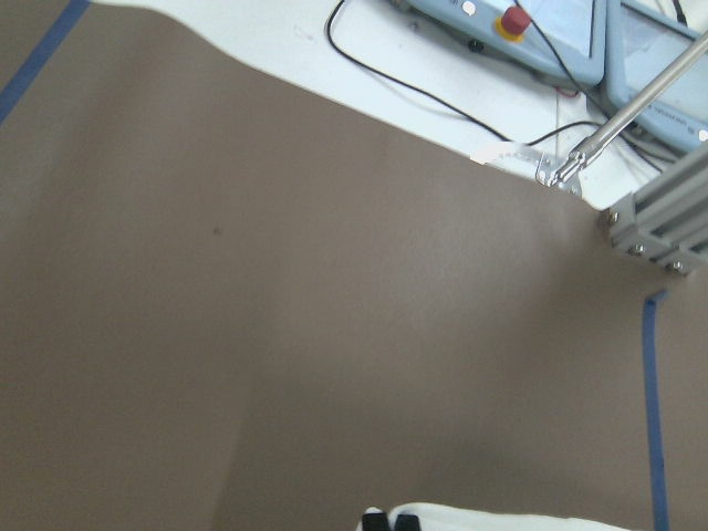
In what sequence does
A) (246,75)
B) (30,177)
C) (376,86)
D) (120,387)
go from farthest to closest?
(376,86), (246,75), (30,177), (120,387)

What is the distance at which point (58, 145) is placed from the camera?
0.260 m

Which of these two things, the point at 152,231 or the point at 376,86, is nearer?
the point at 152,231

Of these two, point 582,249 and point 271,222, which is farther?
point 582,249

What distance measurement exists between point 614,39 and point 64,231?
65.0cm

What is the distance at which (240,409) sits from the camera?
0.771 ft

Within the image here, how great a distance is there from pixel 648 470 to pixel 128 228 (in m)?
0.311

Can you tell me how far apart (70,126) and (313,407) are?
0.191 m

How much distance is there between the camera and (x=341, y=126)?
32.6 centimetres

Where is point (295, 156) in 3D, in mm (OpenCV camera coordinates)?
(-35, -66, 305)

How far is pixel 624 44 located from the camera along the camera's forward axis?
637 millimetres

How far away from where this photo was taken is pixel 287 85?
0.326 meters

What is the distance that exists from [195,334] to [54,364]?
5.9 cm

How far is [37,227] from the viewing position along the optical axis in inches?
9.45

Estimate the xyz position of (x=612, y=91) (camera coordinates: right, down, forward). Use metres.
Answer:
(0.293, -0.202, 0.585)

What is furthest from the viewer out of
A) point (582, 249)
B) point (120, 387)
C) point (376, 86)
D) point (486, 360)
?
point (376, 86)

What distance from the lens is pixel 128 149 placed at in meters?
0.272

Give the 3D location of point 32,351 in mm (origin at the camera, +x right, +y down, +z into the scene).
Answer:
(-137, 35, 218)

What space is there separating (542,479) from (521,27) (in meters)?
0.464

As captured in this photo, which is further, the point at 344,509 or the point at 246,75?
the point at 246,75

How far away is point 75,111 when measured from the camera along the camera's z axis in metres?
0.271

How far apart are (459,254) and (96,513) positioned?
0.738 feet

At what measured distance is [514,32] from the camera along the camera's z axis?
55.0 cm
